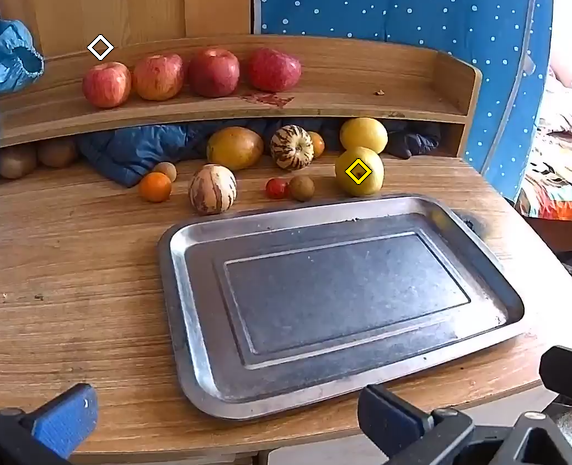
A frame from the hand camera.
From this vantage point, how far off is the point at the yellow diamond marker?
16.5 inches

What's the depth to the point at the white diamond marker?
19.2 inches

